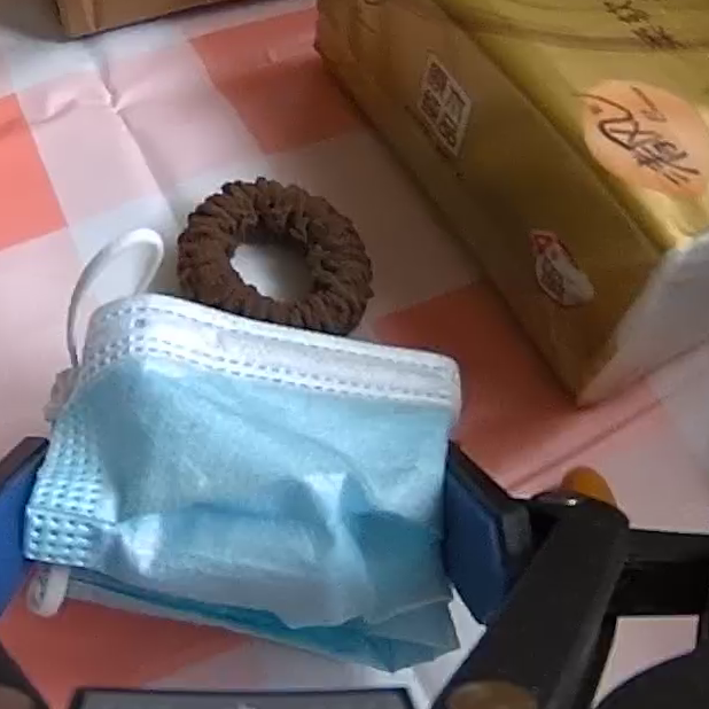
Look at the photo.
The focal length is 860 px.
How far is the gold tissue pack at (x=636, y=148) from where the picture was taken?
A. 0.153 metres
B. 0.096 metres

A.

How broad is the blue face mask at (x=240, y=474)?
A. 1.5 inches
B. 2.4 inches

B.

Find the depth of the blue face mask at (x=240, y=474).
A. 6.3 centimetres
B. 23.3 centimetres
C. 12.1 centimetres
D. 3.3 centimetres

C.

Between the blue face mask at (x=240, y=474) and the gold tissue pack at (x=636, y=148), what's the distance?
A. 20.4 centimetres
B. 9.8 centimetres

B.

